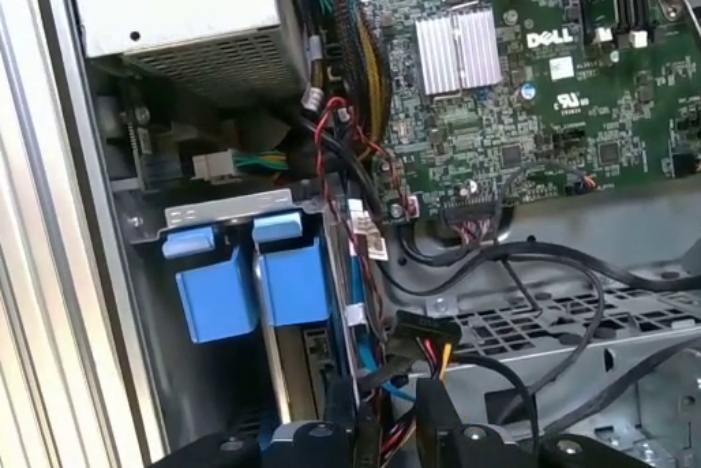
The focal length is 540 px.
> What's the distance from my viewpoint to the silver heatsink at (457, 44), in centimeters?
30.4
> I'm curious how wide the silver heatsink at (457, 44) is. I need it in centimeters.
4.4
